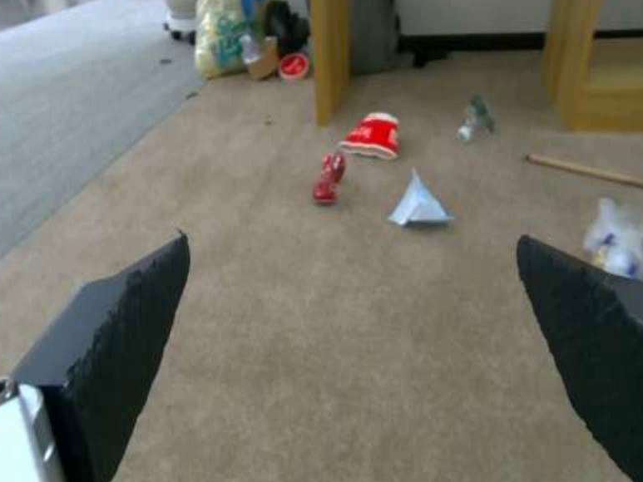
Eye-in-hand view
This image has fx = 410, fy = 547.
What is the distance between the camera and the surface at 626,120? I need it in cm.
97.7 cm from the camera.

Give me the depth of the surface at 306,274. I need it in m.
0.729 m or so.

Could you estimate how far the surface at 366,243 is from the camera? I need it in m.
That's 0.776 m.

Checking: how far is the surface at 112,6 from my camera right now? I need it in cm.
Around 329.9 cm.

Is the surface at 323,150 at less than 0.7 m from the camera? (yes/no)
No

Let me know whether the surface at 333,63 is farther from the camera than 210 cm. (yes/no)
No

